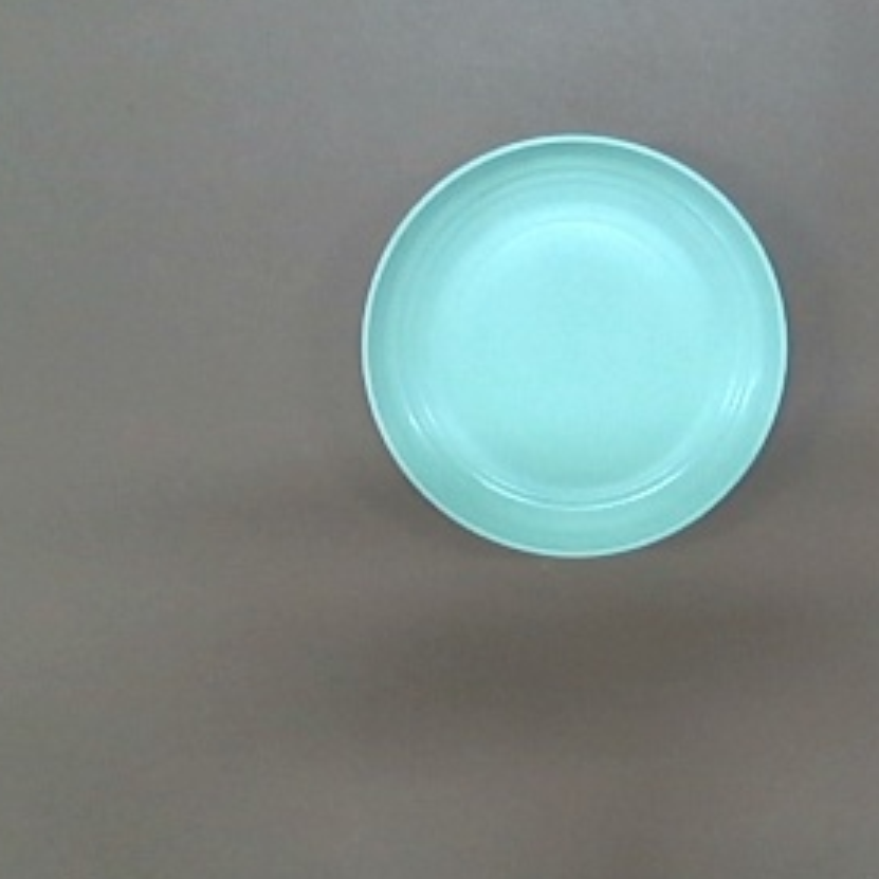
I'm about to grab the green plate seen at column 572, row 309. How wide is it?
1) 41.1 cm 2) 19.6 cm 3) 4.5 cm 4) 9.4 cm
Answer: 2) 19.6 cm
